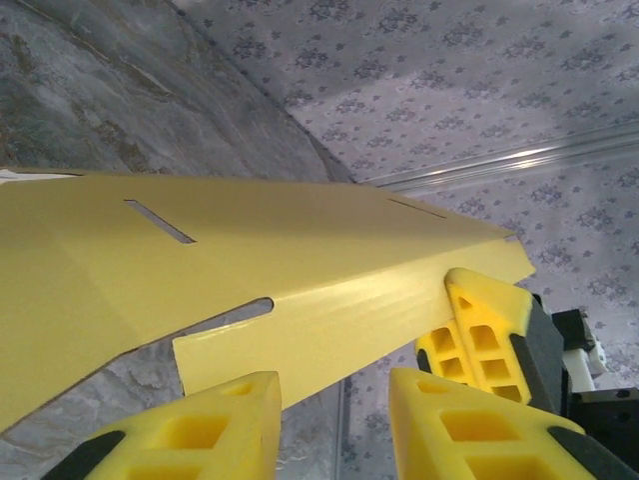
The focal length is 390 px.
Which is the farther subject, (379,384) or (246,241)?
(379,384)

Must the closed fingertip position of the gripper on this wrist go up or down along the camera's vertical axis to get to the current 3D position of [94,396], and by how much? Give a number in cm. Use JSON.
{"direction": "down", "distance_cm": 10.3}

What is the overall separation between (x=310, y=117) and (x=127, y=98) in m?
0.33

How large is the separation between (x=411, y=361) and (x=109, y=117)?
2.046ft

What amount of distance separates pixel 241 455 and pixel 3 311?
6.9 centimetres

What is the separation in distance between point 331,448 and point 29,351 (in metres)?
0.66

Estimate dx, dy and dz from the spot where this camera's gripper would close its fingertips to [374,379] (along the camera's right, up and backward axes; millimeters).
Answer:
(97, -235, -668)

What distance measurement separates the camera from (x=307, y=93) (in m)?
0.62

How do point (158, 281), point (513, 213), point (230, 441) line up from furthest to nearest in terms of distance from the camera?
point (513, 213)
point (158, 281)
point (230, 441)

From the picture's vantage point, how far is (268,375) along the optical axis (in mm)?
85

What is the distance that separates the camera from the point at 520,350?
154 millimetres

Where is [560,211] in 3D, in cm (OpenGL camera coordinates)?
(41.1, 5.1, -67.7)

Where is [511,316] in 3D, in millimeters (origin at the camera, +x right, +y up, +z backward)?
(76, -31, -159)

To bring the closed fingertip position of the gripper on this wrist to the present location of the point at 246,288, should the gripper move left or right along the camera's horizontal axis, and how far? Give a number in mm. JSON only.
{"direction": "left", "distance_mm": 24}

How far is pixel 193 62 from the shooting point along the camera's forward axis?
493 millimetres

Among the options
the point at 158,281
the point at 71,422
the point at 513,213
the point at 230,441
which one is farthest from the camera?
the point at 513,213

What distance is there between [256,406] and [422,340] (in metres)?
0.12

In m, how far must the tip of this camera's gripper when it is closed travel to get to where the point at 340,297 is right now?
0.04

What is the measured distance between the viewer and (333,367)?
0.12 m

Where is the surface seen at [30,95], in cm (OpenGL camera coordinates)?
(-25.1, 12.4, -33.0)

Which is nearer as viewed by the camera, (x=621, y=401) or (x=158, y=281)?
(x=158, y=281)

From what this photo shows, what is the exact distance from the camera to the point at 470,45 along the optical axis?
0.51 metres

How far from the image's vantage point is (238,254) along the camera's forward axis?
0.14 m

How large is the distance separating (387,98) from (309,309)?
568 mm

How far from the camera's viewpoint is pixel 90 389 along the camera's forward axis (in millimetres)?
341

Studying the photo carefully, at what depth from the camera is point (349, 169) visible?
0.83m

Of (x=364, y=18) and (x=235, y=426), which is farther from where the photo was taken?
(x=364, y=18)
